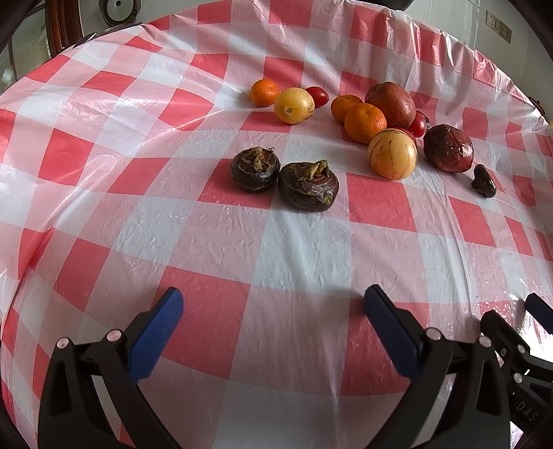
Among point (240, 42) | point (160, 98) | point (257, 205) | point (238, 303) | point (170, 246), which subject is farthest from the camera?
point (240, 42)

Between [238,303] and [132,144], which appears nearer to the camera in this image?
[238,303]

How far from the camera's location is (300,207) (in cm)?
14.6

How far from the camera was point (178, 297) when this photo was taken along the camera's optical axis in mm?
102

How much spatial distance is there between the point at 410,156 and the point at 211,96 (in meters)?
0.24

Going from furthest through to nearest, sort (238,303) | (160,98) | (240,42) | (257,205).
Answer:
1. (240,42)
2. (160,98)
3. (257,205)
4. (238,303)

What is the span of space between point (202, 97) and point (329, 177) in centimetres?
20.7

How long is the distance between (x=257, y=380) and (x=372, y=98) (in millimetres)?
273

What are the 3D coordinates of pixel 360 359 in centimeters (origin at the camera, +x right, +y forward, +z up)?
(4.4, 9.1, -7.0)

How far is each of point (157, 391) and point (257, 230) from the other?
4.66 inches

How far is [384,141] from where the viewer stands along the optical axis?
0.501 feet

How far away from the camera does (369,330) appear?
10.0 centimetres

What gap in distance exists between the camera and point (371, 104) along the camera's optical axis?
0.19 metres

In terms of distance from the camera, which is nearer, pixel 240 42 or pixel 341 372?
pixel 341 372

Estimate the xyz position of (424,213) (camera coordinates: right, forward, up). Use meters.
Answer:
(0.124, 0.151, 0.010)

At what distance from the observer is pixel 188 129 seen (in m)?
0.23

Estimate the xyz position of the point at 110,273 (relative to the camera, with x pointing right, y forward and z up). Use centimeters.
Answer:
(-11.7, 11.8, -3.4)

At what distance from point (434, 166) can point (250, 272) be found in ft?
0.75

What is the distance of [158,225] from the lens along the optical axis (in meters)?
0.14

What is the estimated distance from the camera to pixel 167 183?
0.17m

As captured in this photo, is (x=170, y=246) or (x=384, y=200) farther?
(x=384, y=200)

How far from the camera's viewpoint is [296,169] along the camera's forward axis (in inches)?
5.56

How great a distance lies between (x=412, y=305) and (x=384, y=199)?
0.09 m
